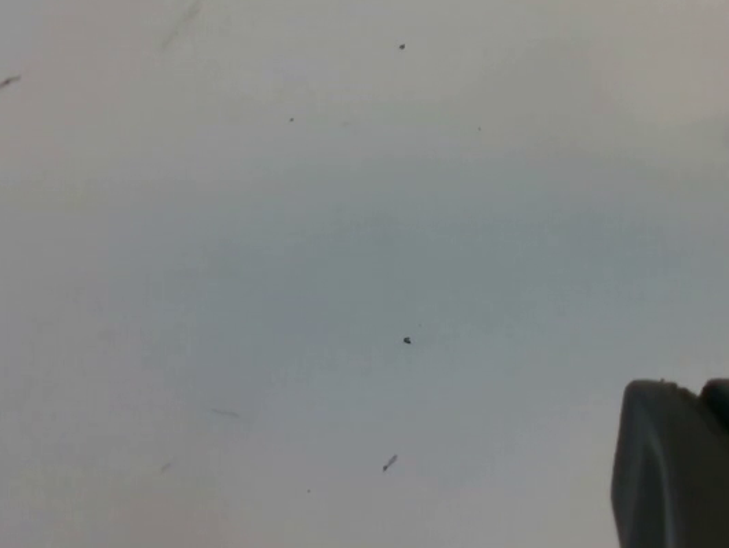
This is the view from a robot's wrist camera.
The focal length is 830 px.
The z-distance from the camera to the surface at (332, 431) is 25.2 cm.
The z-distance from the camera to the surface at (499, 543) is 22.7 cm.
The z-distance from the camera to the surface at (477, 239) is 30.8 cm.
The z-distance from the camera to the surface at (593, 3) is 42.2 cm.
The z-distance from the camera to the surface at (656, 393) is 10.4 cm.
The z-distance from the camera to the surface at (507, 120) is 35.5 cm.
